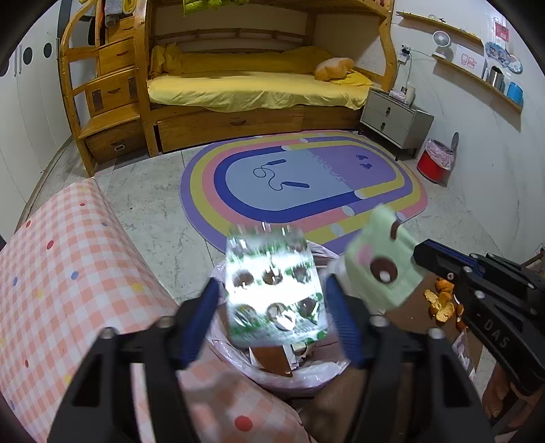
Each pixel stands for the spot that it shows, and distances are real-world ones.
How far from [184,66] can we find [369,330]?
2136 mm

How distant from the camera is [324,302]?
109 millimetres

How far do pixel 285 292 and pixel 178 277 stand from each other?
598mm

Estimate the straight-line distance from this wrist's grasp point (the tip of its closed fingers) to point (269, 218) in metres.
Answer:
0.68

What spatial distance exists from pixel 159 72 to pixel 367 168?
5.969 ft

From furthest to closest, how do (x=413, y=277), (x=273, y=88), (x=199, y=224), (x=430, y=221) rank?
(x=273, y=88)
(x=430, y=221)
(x=199, y=224)
(x=413, y=277)

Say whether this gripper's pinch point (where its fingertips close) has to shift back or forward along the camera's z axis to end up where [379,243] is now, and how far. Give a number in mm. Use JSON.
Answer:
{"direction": "forward", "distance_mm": 20}

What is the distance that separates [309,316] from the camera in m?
0.10

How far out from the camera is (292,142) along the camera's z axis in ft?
4.08

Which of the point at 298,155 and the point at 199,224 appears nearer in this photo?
the point at 199,224

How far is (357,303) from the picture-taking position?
8.6cm

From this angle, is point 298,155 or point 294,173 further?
point 298,155

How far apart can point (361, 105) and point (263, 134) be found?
84.7cm

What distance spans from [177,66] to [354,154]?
1646 millimetres

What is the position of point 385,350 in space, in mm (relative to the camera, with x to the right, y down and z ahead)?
(39, 41, 56)

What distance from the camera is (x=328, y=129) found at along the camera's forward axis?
4.788 ft

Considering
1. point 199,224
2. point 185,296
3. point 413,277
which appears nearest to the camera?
point 413,277

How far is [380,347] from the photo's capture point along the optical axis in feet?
0.19

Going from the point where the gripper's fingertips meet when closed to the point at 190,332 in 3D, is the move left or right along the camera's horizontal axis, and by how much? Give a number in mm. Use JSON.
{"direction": "left", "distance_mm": 32}

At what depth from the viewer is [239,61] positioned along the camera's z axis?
156.1cm

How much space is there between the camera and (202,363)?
5.92 inches

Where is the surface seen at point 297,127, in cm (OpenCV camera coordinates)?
(17.7, -71.4, 133.4)

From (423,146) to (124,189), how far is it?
2.15m

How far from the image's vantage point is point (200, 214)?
78.7 cm

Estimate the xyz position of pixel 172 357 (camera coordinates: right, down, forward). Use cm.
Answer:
(-3.5, 4.4, 5.7)

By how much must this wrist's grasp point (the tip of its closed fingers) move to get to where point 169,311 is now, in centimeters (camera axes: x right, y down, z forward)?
(-11.0, 5.3, 6.3)

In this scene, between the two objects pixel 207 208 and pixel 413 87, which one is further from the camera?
pixel 413 87
